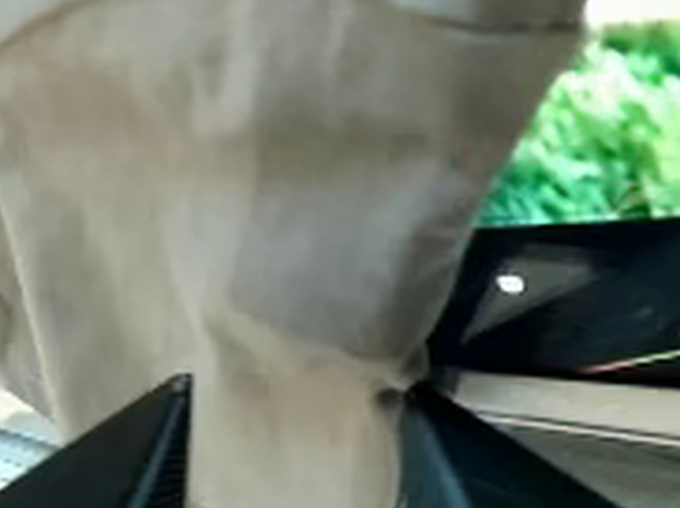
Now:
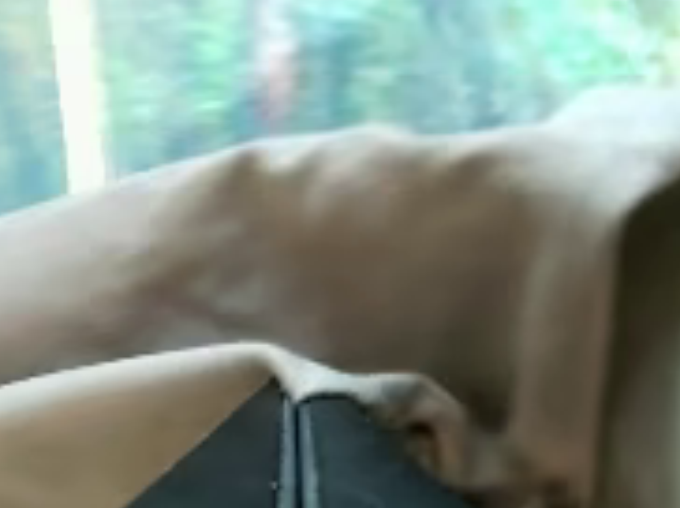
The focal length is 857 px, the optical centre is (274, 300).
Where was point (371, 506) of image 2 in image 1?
on the gripper
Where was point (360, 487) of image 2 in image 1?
on the gripper
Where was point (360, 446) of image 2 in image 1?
on the gripper
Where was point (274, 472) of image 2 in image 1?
on the gripper
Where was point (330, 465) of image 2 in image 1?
on the gripper
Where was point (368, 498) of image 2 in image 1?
on the gripper
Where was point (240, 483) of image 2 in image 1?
on the gripper
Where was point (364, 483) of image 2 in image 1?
on the gripper
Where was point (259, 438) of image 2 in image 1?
on the gripper
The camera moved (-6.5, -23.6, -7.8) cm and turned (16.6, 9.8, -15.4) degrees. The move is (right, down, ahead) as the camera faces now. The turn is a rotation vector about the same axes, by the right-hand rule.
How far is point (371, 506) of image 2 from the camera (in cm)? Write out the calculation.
In image 1: it moves with the camera, so can't triangulate
Depth: about 11.1 cm
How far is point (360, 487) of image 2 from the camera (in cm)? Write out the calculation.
In image 1: it moves with the camera, so can't triangulate
Depth: about 11.7 cm
